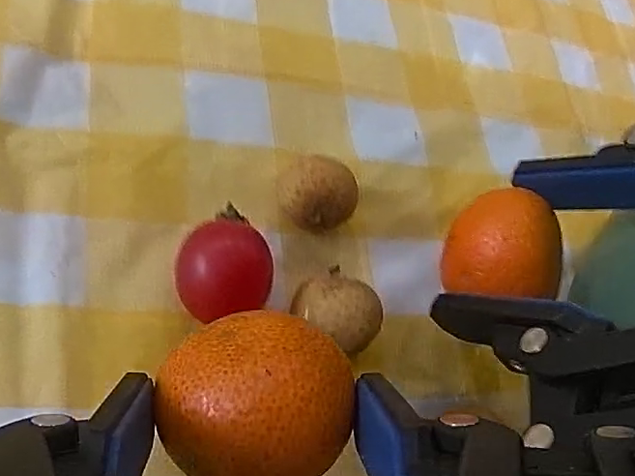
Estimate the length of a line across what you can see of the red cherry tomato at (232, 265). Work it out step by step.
Physical span ≈ 3.0 cm
Edge pixels: (179, 301), (267, 242)
Apparent span = √((267 - 179)² + (301 - 242)²) = 106 px
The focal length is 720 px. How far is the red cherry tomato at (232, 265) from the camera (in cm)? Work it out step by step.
Depth = focal length · physical span / apparent span = 720 · 3.0 / 106 = 20.4 cm
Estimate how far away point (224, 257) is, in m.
0.20
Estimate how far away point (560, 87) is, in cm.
32.0
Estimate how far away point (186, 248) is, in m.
0.20
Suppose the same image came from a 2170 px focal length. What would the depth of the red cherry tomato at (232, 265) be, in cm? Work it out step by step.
Depth = focal length · physical span / apparent span = 2170 · 3.0 / 106 = 61.4 cm
